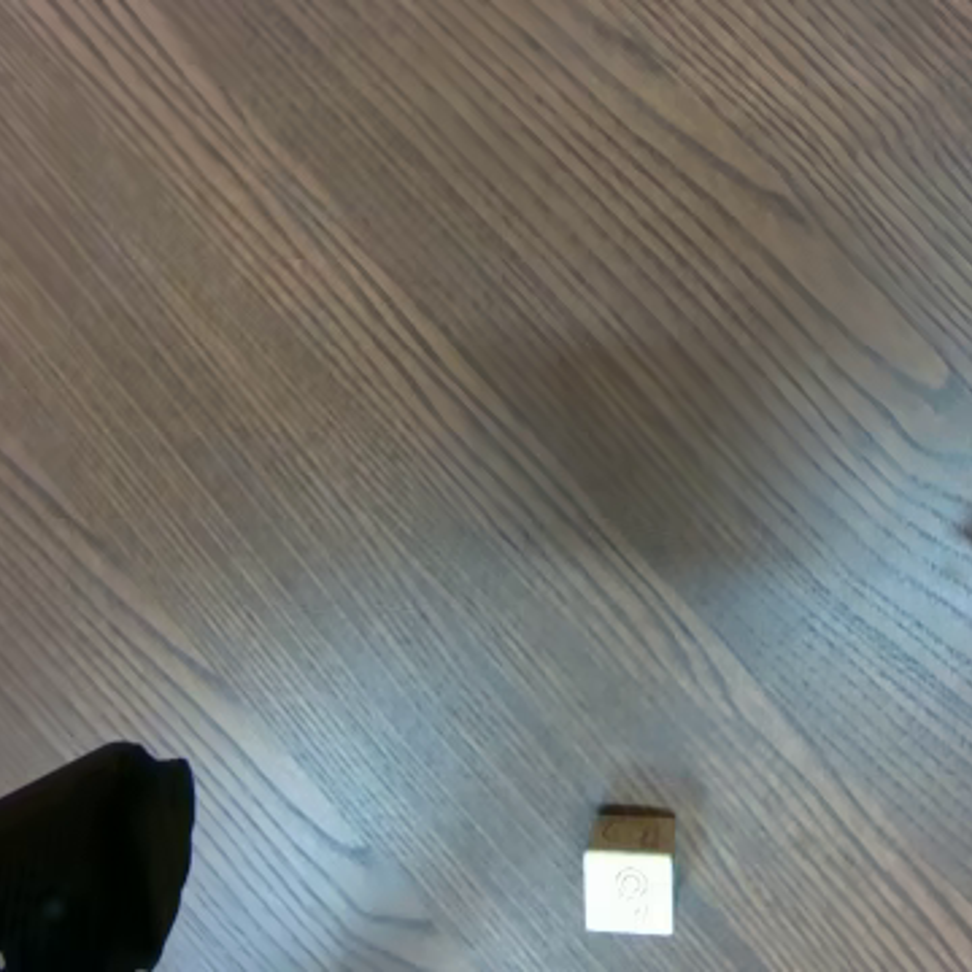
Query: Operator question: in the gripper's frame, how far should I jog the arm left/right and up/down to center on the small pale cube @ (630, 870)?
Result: right: 14 mm, down: 180 mm
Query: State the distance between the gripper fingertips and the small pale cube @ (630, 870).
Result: about 230 mm
